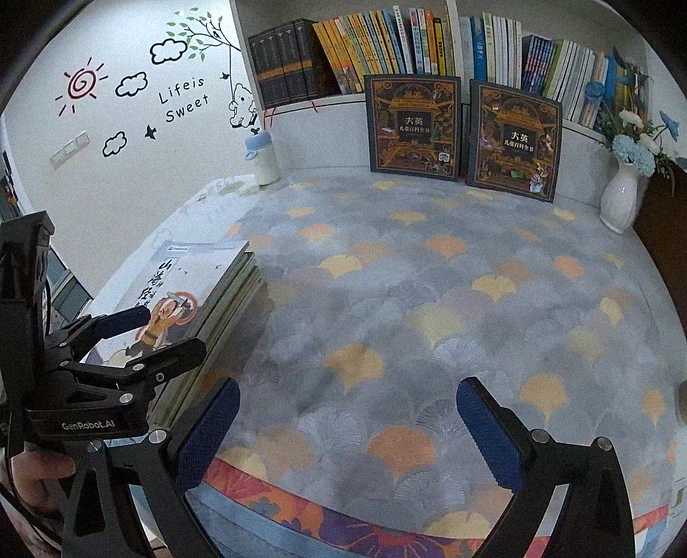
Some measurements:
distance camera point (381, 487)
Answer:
~6.3 in
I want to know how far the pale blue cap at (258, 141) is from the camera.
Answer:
~20.3 in
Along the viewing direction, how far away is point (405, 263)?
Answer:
~12.2 in
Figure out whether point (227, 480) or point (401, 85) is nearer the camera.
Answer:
point (227, 480)
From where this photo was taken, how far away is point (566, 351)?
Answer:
~7.7 in
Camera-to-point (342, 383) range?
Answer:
~8.5 in
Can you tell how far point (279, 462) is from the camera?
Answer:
~7.2 in
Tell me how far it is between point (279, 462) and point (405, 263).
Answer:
~10.0 in
